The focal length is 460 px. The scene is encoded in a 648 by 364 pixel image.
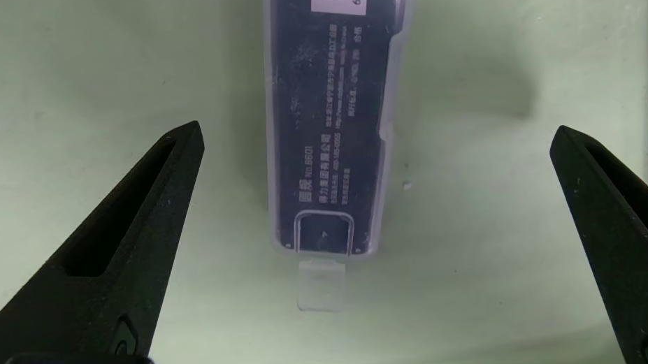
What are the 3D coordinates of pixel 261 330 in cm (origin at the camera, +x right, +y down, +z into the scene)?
(-2.7, 6.5, 20.4)

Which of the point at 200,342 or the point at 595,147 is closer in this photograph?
the point at 595,147

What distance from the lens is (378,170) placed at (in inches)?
5.26

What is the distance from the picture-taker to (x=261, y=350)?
0.213 m

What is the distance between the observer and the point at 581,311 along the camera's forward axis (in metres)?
0.183

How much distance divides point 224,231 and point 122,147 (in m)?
0.047

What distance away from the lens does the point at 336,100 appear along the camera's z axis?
0.121m

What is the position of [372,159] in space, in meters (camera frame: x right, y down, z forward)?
(0.014, -0.007, 0.131)

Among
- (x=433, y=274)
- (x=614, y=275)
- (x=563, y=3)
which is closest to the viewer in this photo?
(x=614, y=275)

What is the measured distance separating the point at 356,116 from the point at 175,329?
14.2 cm

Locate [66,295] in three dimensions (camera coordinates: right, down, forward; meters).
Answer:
(-0.039, 0.017, 0.070)

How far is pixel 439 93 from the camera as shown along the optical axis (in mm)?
134

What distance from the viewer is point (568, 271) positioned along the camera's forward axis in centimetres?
17.1

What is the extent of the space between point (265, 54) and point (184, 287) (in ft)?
0.378

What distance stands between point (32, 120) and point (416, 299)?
154 millimetres

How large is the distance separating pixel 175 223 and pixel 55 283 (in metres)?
0.032

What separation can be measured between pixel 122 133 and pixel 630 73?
15.6cm

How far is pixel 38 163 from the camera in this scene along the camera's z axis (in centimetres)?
16.0

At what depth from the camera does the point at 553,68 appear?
0.126 meters

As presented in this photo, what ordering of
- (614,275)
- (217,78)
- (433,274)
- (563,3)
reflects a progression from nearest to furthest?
(614,275), (563,3), (217,78), (433,274)

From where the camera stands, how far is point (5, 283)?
0.200 metres

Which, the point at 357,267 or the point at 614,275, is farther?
the point at 357,267

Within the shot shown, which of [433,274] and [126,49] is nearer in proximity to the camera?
[126,49]
